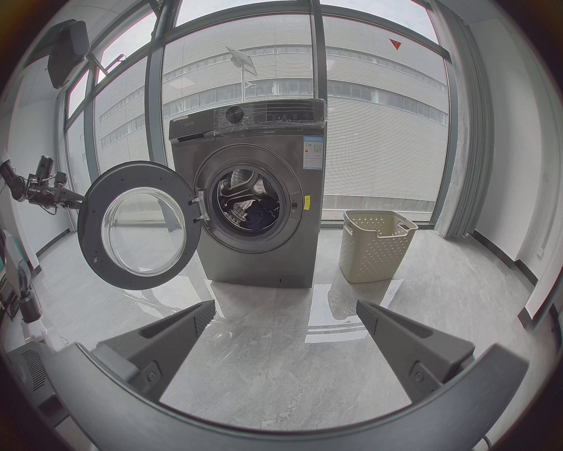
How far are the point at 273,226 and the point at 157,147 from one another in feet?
4.659

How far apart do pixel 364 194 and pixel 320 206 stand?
94.5 centimetres

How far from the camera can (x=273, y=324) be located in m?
0.594

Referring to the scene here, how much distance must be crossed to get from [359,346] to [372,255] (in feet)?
1.391

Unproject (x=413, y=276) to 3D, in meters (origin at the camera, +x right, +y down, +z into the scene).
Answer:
(0.851, 0.330, 0.768)

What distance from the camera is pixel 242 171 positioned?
55.4 cm

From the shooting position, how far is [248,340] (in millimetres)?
525

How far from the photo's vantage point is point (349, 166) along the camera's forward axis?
3.779 feet

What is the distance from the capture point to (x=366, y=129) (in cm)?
99.7

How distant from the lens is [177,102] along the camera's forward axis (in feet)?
3.188

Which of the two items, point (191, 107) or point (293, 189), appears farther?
point (191, 107)

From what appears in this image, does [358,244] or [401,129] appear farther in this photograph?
[401,129]

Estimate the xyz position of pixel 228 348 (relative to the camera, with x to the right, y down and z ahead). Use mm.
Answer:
(-215, 491, 487)

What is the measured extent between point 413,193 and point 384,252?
1070 mm

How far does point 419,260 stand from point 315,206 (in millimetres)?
1019

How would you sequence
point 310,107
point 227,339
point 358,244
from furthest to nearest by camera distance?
point 358,244 → point 227,339 → point 310,107

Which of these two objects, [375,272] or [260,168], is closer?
[260,168]

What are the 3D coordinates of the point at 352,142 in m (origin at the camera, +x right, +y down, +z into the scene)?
(0.554, -0.657, 1.057)

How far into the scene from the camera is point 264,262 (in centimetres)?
69.5

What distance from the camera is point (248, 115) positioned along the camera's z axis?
42.2 centimetres

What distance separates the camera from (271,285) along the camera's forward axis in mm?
767

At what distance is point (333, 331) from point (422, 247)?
1.137 m

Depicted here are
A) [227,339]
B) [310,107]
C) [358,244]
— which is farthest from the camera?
[358,244]
